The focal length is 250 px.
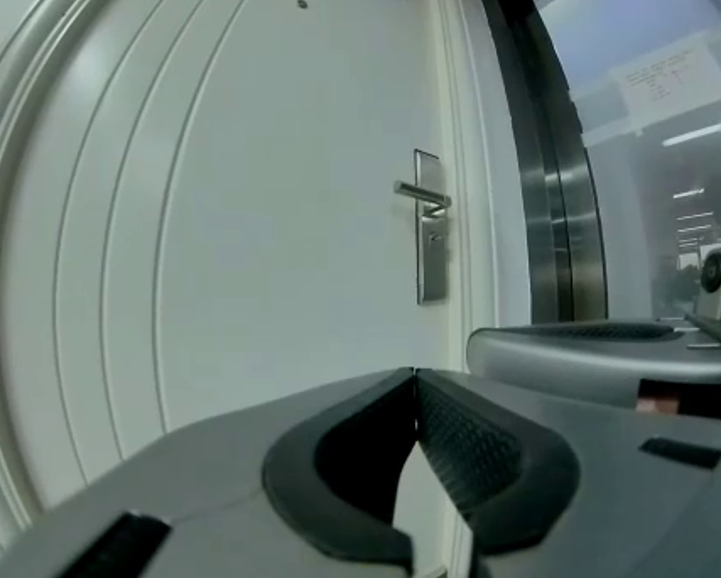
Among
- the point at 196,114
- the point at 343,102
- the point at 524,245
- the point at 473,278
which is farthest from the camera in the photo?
the point at 524,245

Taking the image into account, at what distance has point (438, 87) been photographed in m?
0.512

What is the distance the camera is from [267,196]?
36.5cm

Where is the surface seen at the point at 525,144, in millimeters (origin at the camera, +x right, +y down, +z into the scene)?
(499, -437, 591)

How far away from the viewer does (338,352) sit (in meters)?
0.414

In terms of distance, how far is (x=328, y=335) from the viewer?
40.8 cm

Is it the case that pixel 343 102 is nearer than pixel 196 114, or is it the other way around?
pixel 196 114

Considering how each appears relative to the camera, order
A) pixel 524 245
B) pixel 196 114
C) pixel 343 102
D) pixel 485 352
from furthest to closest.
pixel 524 245 > pixel 343 102 > pixel 196 114 > pixel 485 352

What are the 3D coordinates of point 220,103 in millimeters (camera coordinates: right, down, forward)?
(-233, -273, 321)

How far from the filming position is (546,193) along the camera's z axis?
563 mm

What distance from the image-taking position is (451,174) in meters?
0.502

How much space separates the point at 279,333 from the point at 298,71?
0.452 m

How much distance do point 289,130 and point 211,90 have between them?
0.475ft

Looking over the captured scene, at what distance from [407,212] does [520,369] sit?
43.8cm

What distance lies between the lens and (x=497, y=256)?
0.511 m

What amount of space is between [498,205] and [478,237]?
149mm

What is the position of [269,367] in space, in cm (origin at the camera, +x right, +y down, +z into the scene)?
(-13.2, 11.4, 36.9)

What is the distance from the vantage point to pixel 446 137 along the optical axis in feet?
1.655

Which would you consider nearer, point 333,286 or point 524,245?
point 333,286

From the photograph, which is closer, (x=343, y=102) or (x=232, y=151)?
(x=232, y=151)

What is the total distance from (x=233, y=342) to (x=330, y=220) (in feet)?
0.755

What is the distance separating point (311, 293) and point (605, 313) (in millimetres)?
749

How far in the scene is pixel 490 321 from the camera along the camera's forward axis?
50.8 cm
